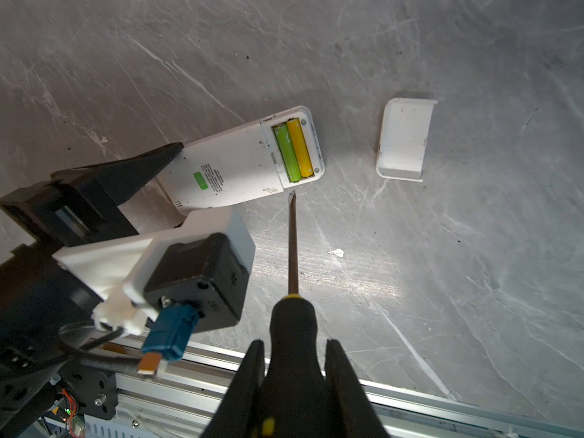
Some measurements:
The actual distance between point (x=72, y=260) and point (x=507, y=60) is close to 29.4 centimetres.
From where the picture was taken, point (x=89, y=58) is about 22.7 centimetres away.
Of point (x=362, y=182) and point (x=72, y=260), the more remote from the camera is point (x=362, y=182).
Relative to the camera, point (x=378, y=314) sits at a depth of 23.1 centimetres.
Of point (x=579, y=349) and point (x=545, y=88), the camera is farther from point (x=579, y=349).
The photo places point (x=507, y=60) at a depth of 17.0 centimetres.
